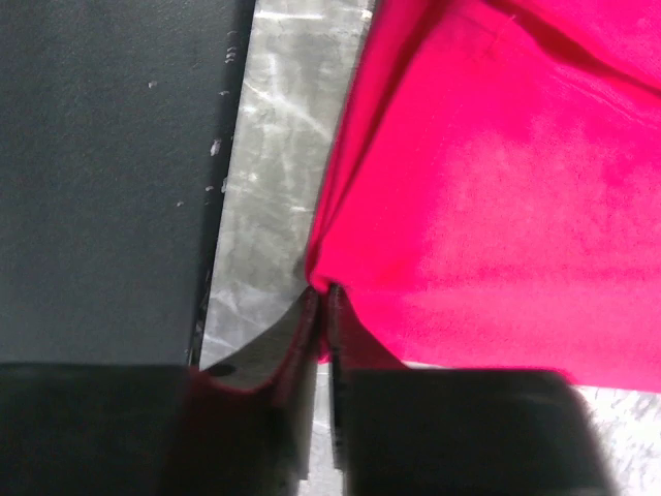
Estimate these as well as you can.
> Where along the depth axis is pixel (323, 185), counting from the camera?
Somewhere near 135mm.
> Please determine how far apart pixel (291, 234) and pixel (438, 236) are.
Roughly 52mm.
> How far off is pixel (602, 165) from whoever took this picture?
About 142mm from the camera.
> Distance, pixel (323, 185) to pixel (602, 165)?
~99mm
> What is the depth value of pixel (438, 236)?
About 144mm from the camera.
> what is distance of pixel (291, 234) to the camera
It's 141mm away.
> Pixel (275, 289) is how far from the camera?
I'd say 149mm.
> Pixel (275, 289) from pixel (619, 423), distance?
Roughly 209mm in a straight line.
